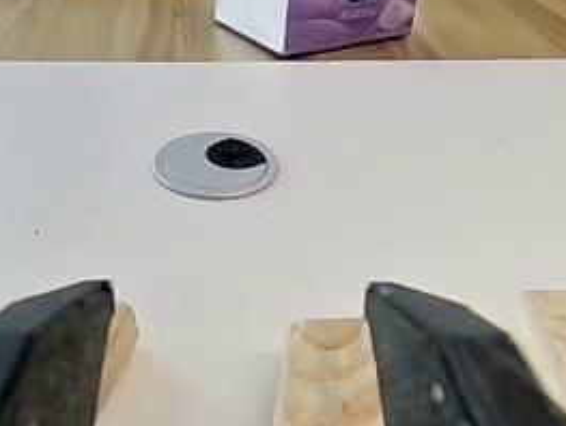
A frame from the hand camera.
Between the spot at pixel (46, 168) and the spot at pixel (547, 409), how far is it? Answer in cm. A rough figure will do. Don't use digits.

twenty-seven centimetres

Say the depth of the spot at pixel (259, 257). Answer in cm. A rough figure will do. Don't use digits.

twenty-five centimetres

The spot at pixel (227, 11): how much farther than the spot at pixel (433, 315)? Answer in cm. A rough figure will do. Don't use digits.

forty-two centimetres

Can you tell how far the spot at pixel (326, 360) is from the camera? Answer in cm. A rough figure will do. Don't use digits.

eighteen centimetres

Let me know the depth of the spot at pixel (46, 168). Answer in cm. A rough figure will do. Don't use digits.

twenty-nine centimetres

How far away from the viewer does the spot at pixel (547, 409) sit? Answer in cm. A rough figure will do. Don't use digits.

seven centimetres

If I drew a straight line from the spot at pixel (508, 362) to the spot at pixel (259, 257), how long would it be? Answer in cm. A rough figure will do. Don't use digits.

eighteen centimetres

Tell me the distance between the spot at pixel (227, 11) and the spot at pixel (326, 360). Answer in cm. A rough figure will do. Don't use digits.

thirty-eight centimetres

